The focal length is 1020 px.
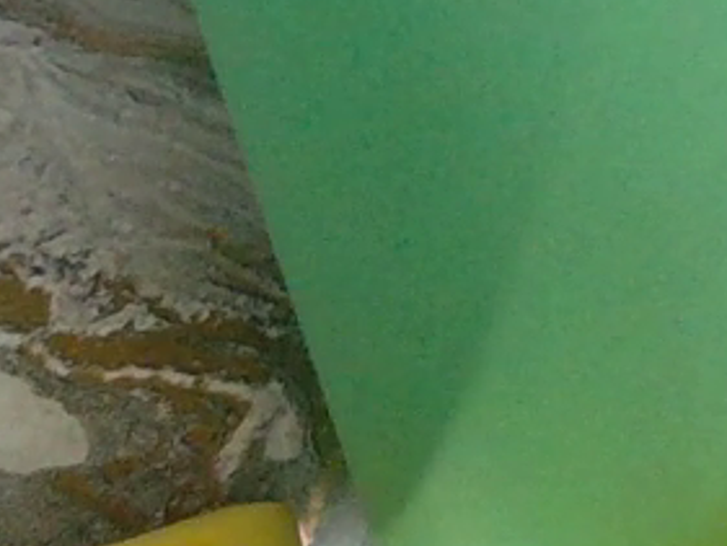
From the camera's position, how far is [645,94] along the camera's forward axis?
89 millimetres

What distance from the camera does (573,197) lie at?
0.091 metres

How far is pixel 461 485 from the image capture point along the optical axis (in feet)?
0.325

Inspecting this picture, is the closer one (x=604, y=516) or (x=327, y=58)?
(x=327, y=58)

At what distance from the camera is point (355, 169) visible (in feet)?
0.280

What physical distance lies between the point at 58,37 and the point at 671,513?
0.074 meters

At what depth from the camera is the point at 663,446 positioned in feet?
0.335

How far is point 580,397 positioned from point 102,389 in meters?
0.043

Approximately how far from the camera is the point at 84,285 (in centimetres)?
8.5

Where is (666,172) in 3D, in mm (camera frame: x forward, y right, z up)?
(92, 28, 9)

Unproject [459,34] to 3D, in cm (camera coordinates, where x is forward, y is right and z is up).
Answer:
(8.3, 0.8, 2.0)

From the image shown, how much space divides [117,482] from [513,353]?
0.118 ft

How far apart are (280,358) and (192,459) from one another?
0.011 m

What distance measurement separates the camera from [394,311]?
0.091 m

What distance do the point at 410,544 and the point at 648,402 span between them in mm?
27

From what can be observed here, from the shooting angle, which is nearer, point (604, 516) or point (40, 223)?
point (40, 223)

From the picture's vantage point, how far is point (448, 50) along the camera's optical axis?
0.273 feet

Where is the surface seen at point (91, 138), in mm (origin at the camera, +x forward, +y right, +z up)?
(81, -21, 10)

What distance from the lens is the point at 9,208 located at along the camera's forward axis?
0.081m
